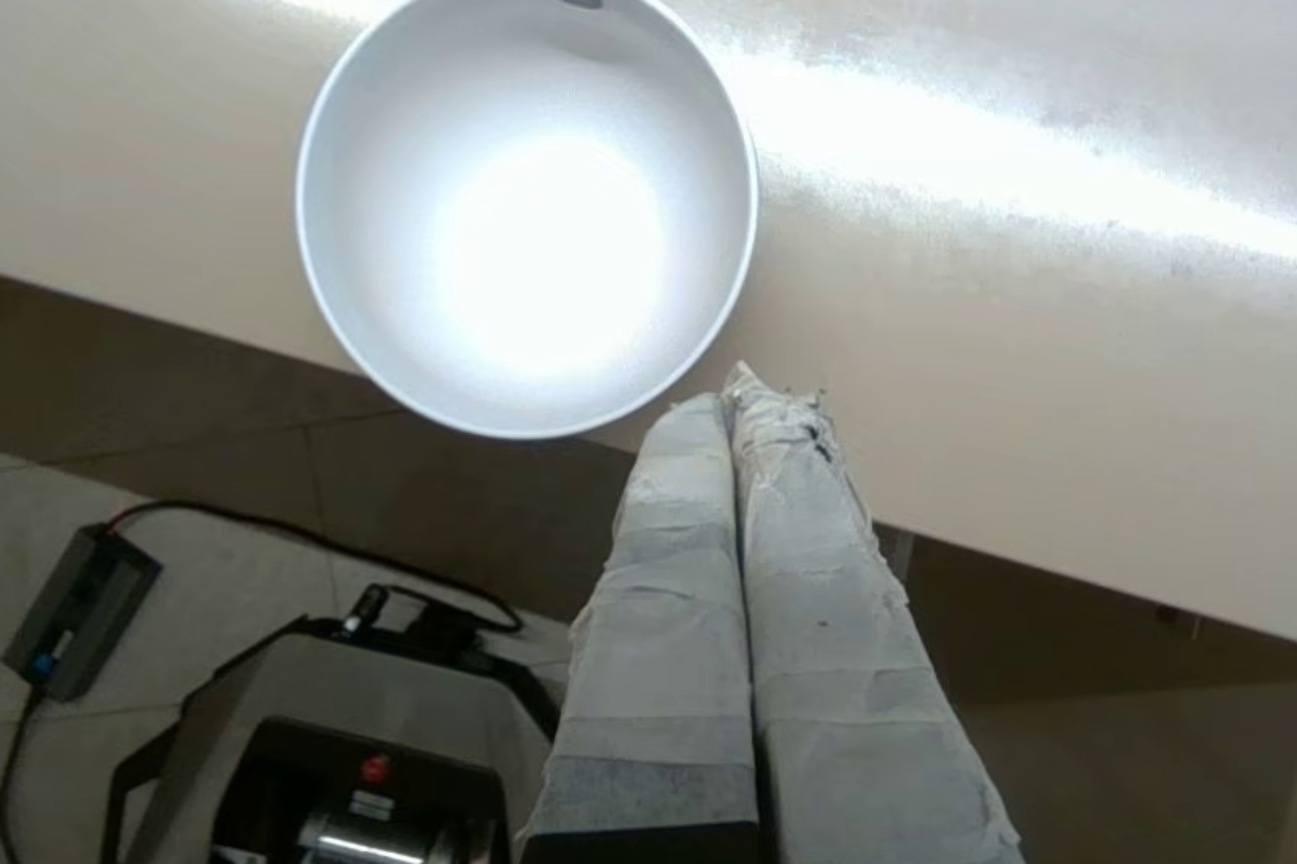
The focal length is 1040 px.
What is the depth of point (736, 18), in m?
0.297
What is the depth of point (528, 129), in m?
0.288
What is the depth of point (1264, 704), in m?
0.369
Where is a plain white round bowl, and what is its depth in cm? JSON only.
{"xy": [523, 197], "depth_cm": 29.1}
